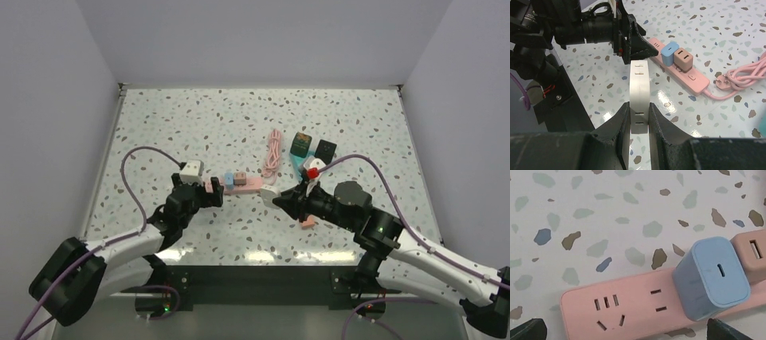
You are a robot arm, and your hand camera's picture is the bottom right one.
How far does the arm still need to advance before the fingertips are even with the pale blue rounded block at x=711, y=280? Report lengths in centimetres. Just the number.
2.3

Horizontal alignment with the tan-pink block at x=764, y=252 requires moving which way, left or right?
right

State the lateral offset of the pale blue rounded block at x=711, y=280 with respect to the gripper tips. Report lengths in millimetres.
right 48

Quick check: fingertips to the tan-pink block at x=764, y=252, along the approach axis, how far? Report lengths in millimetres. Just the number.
42

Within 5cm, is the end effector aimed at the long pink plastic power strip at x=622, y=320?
yes

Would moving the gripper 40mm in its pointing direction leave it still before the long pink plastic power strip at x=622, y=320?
no

